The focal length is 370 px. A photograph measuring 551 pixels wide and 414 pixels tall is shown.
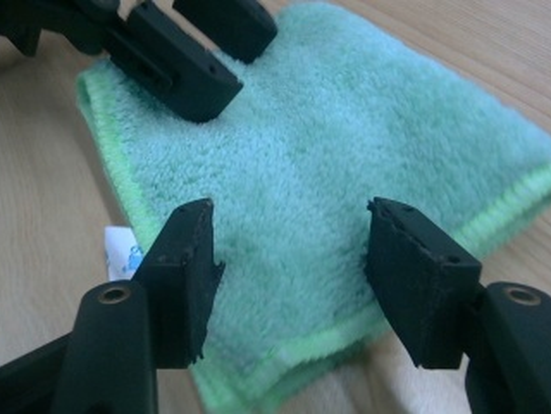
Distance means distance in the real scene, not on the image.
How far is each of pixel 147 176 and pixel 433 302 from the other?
88 millimetres

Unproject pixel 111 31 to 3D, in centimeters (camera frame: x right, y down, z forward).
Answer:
(-5.0, -5.3, 11.1)

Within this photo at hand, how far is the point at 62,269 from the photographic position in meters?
0.122

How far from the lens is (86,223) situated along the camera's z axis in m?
0.133

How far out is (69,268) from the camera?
12.3 cm

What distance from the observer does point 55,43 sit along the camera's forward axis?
0.669 ft

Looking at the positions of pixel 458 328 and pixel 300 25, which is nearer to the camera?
pixel 458 328

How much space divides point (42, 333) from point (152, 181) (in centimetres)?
5.7

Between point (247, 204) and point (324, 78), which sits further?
point (324, 78)

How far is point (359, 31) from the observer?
0.151m

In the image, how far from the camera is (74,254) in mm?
126

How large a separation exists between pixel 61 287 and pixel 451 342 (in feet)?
0.373

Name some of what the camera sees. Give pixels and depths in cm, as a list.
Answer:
- small white label (121, 252): 11.6 cm
- towel (309, 173): 11.1 cm

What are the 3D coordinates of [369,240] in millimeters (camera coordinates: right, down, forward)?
(23, 8, 93)

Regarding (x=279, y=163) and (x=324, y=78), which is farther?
(x=324, y=78)

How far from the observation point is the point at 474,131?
11.2cm

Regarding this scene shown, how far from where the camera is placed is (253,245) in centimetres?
9.8

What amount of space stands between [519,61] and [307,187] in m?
0.139
